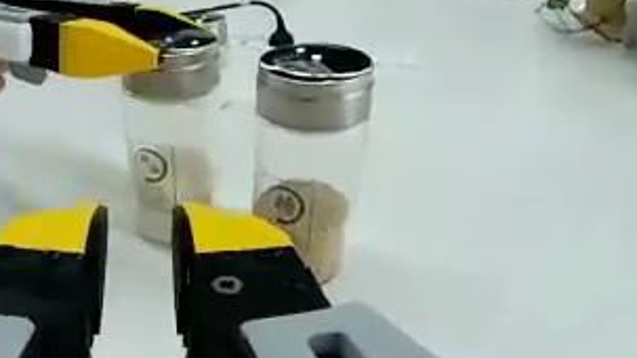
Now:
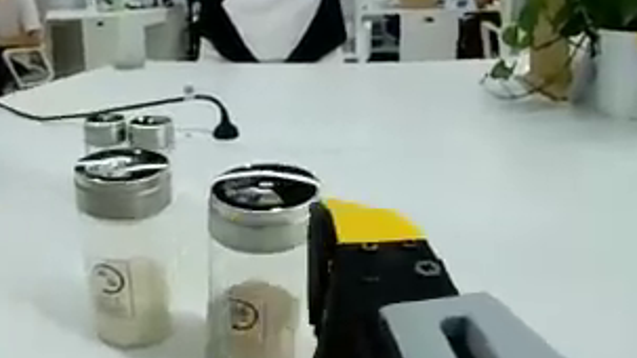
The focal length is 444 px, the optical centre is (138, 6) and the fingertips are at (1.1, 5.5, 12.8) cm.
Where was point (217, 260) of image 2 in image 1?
[263, 144]
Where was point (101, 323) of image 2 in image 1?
[143, 217]
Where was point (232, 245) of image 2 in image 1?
[278, 121]
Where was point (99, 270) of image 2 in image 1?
[142, 155]
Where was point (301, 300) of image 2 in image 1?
[348, 199]
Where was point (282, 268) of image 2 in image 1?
[331, 153]
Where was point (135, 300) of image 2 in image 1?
[178, 189]
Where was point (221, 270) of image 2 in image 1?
[267, 154]
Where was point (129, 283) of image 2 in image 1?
[172, 170]
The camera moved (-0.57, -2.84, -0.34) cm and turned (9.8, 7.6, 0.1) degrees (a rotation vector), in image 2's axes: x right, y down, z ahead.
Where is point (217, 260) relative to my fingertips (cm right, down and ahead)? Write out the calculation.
In image 1: (263, 144)
Lens distortion: too large to triangulate
Depth ≈ 18.0 cm
Right of the camera ≈ 3.7 cm
Down from the camera ≈ 11.8 cm
Offset = (right, down, depth) - fingertips = (3.7, 11.8, 18.0) - (1.1, 5.5, 12.8) = (2.6, 6.3, 5.2) cm
Is that point where the fingertips would close? no
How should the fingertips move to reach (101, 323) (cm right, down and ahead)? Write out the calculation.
In image 1: (143, 217)
Lens distortion: too large to triangulate
Depth ≈ 21.8 cm
Right of the camera ≈ -2.2 cm
Down from the camera ≈ 19.2 cm
Offset = (right, down, depth) - fingertips = (-2.2, 19.2, 21.8) - (1.1, 5.5, 12.8) = (-3.3, 13.7, 9.0) cm
Is that point where the fingertips would close? no
